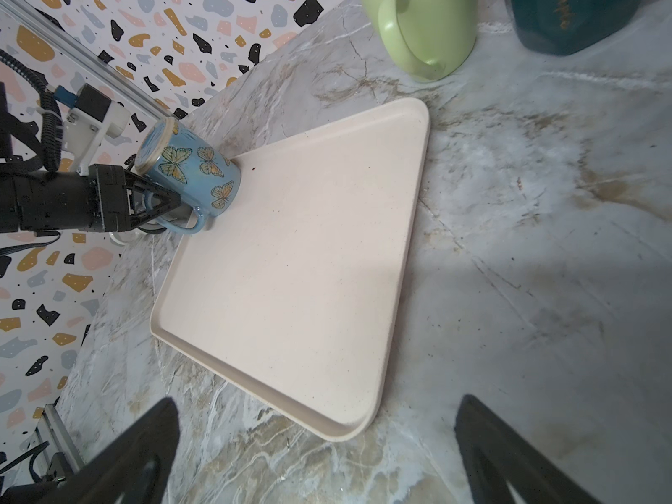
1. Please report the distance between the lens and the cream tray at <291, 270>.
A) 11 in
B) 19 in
A
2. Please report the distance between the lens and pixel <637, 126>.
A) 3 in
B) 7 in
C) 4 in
B
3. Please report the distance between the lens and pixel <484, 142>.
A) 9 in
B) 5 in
A
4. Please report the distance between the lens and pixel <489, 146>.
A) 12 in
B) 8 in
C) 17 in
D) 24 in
B
